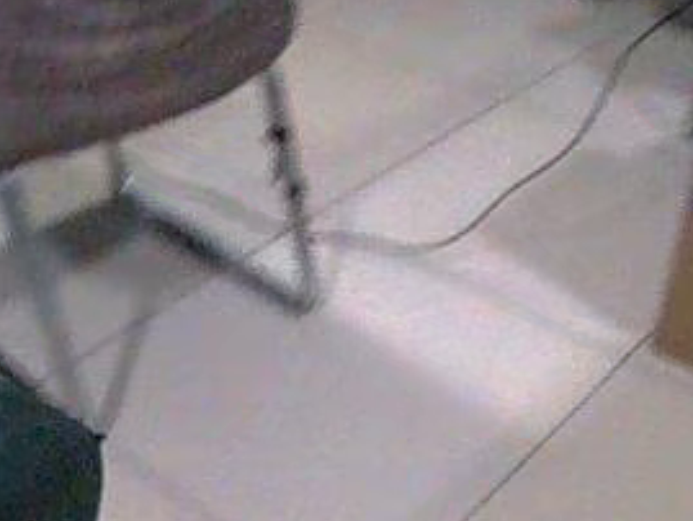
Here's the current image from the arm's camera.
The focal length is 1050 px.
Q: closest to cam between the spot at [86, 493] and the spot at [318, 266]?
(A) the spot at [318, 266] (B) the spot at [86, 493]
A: B
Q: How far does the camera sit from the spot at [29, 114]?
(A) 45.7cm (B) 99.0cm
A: B
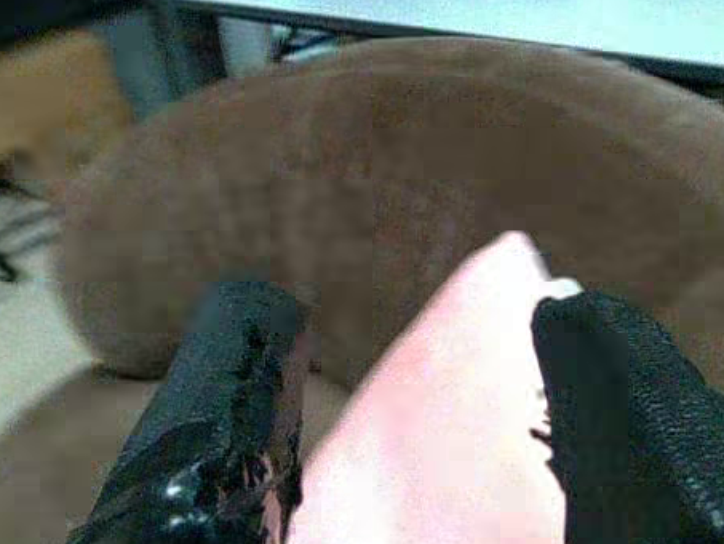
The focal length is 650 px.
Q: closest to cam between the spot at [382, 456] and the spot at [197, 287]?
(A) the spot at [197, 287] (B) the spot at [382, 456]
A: B
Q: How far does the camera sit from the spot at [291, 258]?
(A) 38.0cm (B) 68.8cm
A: B
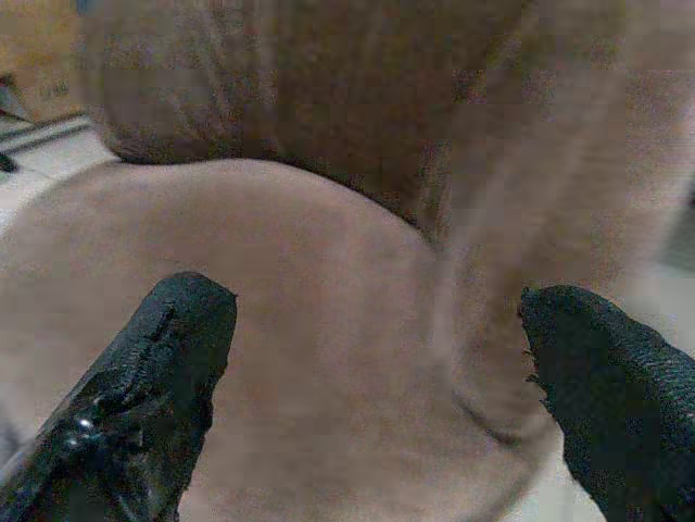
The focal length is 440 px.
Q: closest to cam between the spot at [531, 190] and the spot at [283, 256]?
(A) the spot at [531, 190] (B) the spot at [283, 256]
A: A
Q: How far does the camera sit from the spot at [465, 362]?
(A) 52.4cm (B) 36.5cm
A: B
